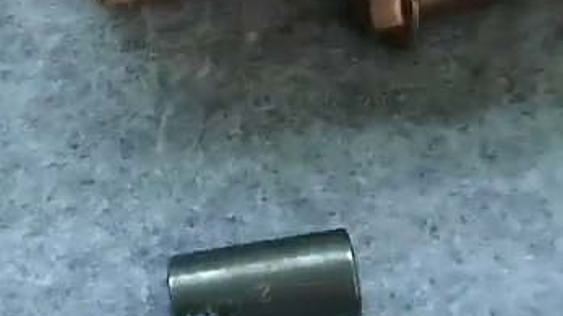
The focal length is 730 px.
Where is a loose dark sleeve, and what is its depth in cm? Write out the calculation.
Pixel: (265, 284)
Edge pixels: (169, 302), (355, 273)
Apparent size = sqrt((355 - 169)**2 + (302 - 273)**2) = 188 px
Real size ~ 3.4 cm
Depth = focal length * real size / apparent size = 730 * 3.4 / 188 = 13.2 cm
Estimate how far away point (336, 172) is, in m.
0.150
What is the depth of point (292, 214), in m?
0.148
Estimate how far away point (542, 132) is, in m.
0.148
